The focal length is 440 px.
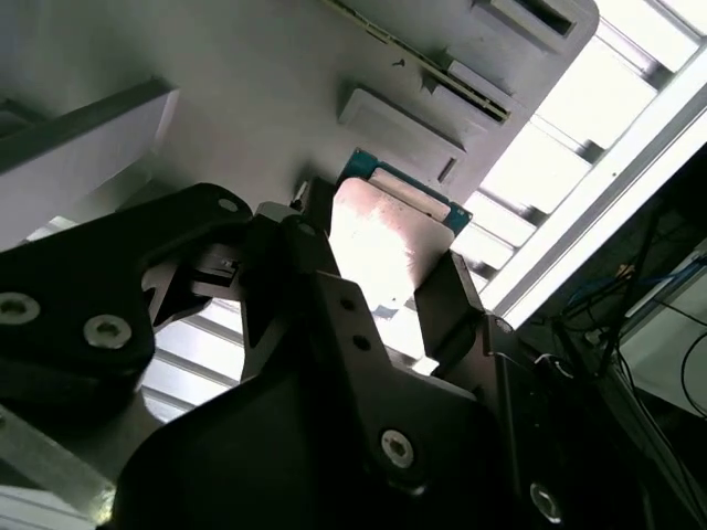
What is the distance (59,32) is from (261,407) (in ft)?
0.65

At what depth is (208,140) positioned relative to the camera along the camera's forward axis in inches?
8.04

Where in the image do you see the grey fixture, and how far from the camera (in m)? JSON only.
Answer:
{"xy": [220, 88], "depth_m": 0.192}

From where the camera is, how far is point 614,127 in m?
0.20

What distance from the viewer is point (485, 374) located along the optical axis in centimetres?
10.0

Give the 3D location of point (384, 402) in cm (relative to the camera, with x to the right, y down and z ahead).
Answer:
(0.5, 2.3, 7.1)

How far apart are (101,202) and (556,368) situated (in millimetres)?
221

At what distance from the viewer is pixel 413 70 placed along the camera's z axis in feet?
0.61

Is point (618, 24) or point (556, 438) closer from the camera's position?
point (556, 438)

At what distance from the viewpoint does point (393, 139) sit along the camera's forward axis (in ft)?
0.62

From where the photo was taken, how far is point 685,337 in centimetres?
114.3

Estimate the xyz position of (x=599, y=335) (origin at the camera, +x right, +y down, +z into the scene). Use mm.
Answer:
(702, 209, 1233)

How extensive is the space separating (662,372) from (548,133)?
133.3 centimetres

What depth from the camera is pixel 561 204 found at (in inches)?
8.77

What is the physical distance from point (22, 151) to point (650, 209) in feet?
4.25

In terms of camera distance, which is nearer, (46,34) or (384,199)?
(384,199)

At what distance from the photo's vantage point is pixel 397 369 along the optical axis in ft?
0.27

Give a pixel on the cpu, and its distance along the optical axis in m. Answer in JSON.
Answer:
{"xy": [390, 243], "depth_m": 0.149}

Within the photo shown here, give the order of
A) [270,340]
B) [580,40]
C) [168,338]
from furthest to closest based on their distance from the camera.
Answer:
1. [168,338]
2. [580,40]
3. [270,340]
